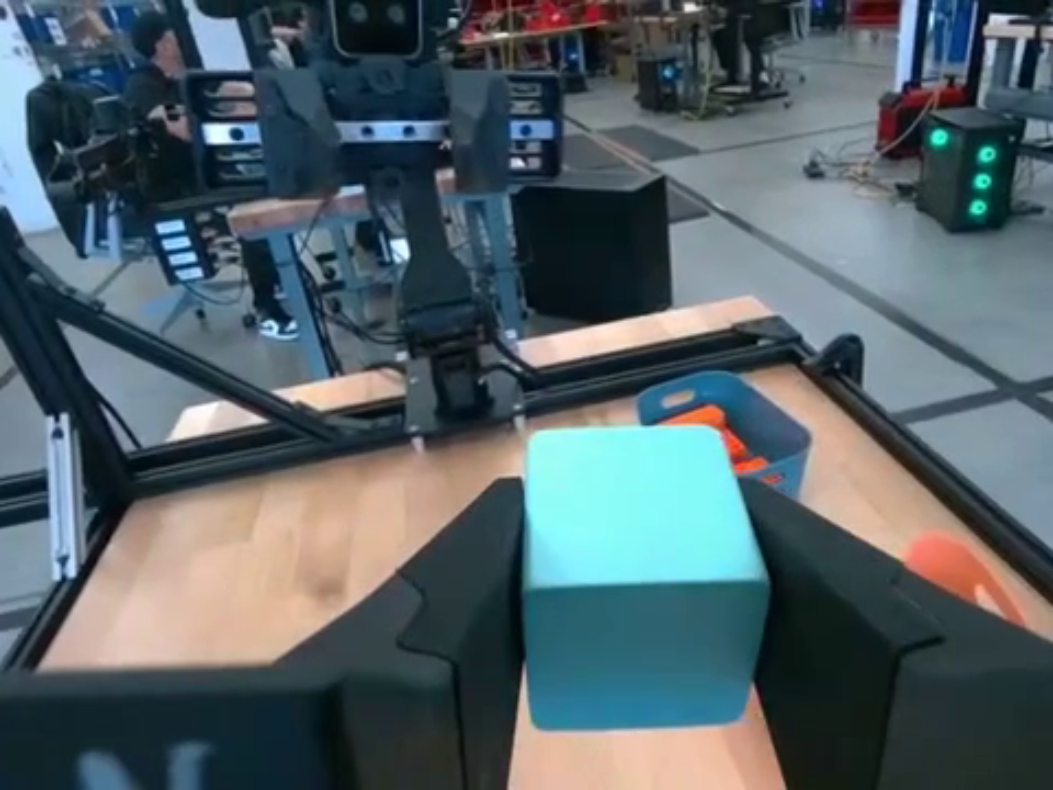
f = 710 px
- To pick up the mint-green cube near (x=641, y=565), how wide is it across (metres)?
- 0.029 metres.
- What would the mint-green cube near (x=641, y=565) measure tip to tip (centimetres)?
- 4.1 centimetres.
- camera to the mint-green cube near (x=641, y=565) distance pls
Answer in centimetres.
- 8.4 centimetres.
